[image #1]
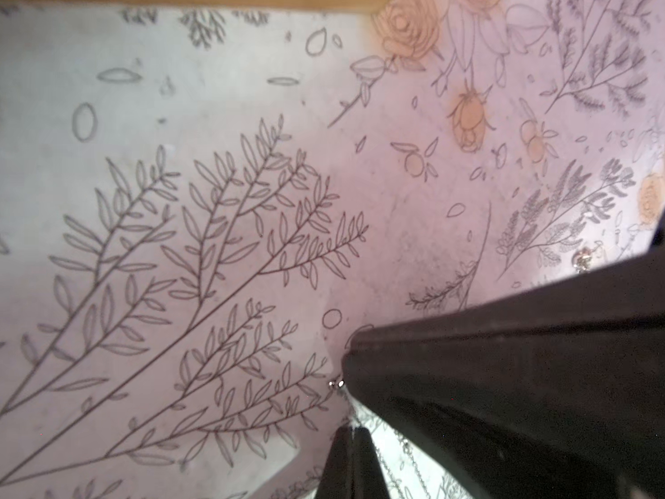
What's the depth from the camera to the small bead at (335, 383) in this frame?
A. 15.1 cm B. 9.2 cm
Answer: B.
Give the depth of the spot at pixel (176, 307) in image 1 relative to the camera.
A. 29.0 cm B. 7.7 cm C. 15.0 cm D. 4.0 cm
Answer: B.
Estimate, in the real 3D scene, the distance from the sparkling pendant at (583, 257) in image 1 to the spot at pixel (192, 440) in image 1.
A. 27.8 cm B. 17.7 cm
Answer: B.
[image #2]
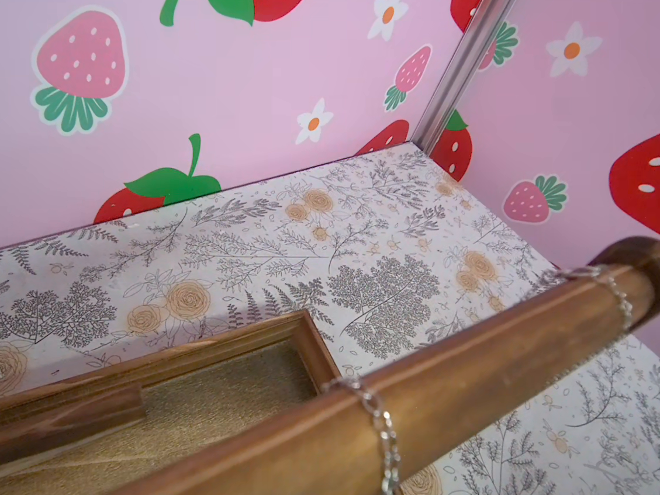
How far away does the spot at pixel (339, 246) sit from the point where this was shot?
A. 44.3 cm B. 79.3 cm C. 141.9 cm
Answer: A.
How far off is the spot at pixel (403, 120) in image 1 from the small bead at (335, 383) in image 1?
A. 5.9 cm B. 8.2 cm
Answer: B.
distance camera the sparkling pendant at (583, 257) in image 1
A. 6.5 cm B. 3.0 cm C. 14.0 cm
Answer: C.
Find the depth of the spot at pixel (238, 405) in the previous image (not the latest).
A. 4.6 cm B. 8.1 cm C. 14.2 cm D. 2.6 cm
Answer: B.
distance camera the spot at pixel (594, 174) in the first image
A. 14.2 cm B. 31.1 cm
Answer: A.
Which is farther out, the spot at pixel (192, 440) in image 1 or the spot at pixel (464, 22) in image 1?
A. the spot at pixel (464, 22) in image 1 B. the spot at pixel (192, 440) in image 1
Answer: A.
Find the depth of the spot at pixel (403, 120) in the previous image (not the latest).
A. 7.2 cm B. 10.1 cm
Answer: B.
